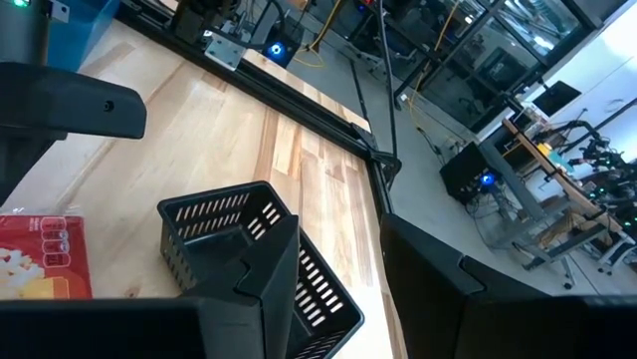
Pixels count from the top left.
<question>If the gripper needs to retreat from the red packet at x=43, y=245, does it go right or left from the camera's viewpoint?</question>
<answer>Right</answer>
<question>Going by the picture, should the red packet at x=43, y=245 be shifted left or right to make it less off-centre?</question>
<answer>Right</answer>
